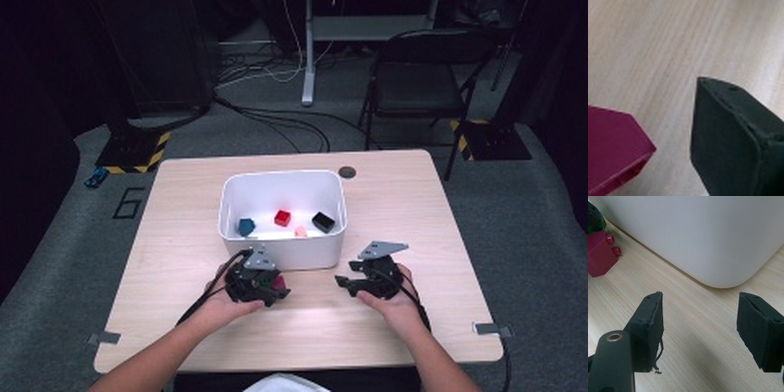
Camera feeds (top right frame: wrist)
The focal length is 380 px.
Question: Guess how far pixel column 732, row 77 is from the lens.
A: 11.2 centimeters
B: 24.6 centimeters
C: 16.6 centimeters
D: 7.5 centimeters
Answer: C: 16.6 centimeters

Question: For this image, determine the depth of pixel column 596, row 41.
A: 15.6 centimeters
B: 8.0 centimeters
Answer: A: 15.6 centimeters

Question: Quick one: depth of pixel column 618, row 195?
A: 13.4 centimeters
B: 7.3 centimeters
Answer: A: 13.4 centimeters

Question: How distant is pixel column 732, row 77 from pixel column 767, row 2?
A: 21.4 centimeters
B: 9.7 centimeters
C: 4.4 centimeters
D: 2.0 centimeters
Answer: C: 4.4 centimeters

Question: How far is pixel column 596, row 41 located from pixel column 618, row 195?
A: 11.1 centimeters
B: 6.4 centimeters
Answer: B: 6.4 centimeters

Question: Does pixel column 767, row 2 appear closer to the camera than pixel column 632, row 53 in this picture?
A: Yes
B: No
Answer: B: No

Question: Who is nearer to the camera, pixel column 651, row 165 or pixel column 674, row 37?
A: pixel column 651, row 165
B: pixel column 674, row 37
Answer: A: pixel column 651, row 165

